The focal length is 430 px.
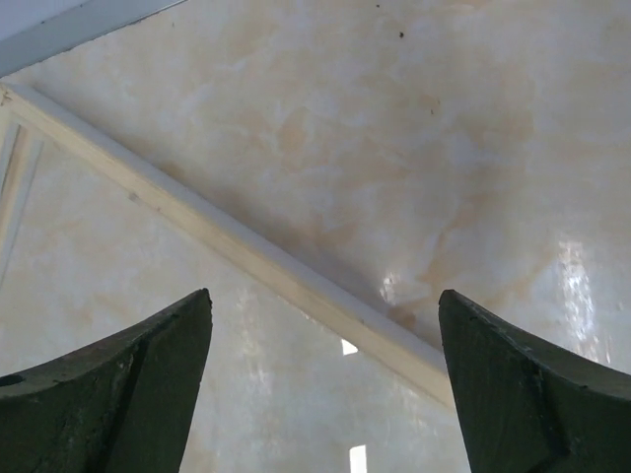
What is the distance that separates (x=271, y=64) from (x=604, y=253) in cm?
17.2

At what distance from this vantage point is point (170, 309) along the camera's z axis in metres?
0.12

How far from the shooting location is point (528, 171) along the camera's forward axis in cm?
17.4

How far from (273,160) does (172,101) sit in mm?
68

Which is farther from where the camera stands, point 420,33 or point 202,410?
point 202,410

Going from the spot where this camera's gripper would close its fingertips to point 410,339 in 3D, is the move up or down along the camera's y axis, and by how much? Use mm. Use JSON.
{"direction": "down", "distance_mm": 28}

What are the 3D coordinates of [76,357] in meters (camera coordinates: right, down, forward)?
(-0.050, 0.025, 0.091)

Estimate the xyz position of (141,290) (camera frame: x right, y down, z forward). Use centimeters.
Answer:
(-10.2, 3.2, 25.5)

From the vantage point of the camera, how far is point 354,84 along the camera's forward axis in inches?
7.72

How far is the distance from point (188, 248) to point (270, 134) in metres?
0.08

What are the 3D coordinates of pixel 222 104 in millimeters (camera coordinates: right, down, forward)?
(-48, -68, 221)

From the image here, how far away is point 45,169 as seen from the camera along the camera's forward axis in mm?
271

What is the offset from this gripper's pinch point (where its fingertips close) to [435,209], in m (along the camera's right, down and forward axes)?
(0.051, -0.034, 0.041)

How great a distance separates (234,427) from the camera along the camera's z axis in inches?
9.64

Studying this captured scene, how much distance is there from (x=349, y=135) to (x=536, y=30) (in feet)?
0.29

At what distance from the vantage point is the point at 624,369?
17.0cm

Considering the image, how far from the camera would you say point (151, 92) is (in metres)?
0.24

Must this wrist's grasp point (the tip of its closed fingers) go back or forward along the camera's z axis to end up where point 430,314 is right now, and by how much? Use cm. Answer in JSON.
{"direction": "forward", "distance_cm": 4.7}

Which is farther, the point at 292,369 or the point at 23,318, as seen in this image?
the point at 23,318

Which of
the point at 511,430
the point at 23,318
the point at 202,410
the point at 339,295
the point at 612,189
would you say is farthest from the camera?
the point at 23,318

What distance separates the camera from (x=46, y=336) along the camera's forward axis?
28.9 cm

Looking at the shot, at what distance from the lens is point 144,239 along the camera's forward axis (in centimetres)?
25.0

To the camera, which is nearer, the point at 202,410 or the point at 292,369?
the point at 292,369

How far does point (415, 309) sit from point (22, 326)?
267mm

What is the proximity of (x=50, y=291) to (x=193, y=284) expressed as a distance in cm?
11.2

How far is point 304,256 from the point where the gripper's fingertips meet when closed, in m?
0.07

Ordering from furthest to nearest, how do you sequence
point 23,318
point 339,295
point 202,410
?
1. point 23,318
2. point 202,410
3. point 339,295
